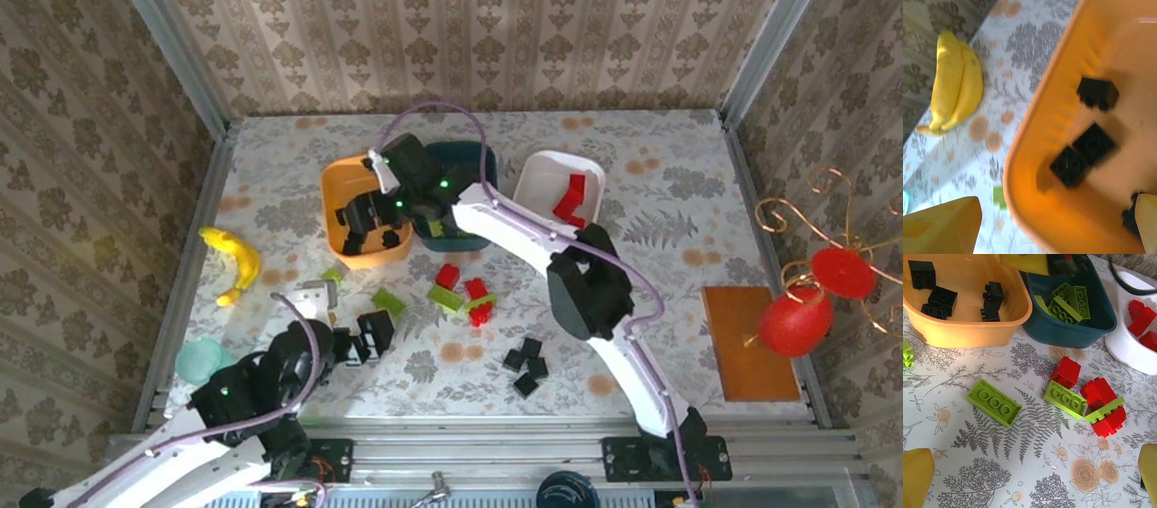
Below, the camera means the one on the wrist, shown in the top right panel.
Query: left/right + up/down from the tool axis to the orange tub located at <1044, 100>
Answer in centimetres. Number only. Count right and down as positive.
Result: -1.1, -1.4
Query: Is the gripper going to be short of the orange tub located at <1044, 100> even after moving 4.5 cm in the direction it points?
Result: Yes
